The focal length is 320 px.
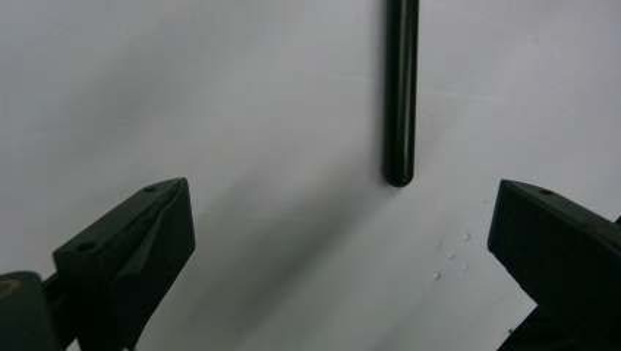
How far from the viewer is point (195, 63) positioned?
0.112 meters

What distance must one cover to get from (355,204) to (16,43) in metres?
0.127

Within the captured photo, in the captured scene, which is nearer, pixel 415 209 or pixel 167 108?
pixel 167 108

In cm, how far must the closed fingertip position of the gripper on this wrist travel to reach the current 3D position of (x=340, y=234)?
2.4

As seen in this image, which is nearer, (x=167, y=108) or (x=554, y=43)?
(x=167, y=108)

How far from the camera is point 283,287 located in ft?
0.421

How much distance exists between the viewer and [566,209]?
7.4cm

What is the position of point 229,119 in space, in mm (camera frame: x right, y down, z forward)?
(-30, -21, 116)

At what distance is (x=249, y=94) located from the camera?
117mm

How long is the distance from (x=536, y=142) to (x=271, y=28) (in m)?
0.128

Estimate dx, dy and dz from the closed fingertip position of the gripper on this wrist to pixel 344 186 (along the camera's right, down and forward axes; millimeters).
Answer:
(4, -3, 15)

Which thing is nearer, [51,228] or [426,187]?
[51,228]

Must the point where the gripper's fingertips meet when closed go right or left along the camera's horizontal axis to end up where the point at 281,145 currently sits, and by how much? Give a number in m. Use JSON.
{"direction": "left", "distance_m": 0.021}

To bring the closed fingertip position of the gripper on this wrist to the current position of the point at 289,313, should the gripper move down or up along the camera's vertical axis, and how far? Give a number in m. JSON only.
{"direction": "down", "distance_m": 0.049}

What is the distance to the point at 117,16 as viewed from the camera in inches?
4.13

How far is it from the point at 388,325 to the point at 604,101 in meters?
0.147

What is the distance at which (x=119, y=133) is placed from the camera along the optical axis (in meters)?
0.109

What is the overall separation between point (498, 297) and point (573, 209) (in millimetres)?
98

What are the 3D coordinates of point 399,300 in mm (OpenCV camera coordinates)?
(39, 55, 141)

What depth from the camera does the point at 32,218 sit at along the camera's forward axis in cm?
10.7

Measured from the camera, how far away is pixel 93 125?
0.352 ft

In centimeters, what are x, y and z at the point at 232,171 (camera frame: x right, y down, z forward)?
(-2.9, -0.2, 11.9)

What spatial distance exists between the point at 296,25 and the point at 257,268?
0.094m

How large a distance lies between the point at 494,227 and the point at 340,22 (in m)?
0.089

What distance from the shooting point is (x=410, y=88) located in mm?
119
